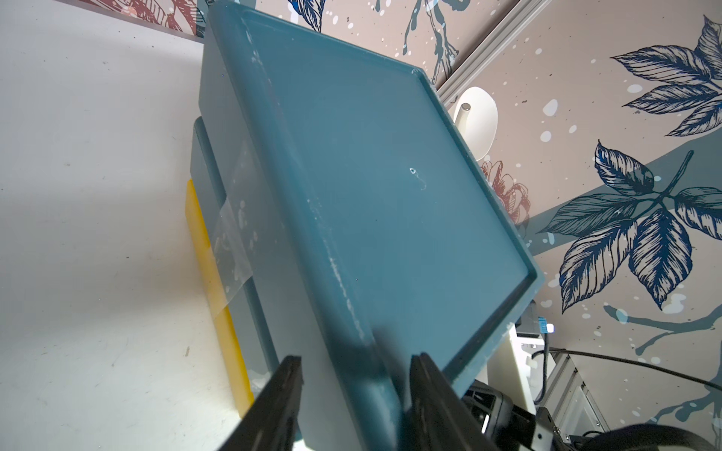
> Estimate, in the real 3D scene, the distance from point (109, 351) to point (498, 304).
About 304 millimetres, straight-line.
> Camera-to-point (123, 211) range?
Approximately 257 millimetres.
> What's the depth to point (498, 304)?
That's 159 millimetres.
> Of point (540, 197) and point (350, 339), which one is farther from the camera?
Point (540, 197).
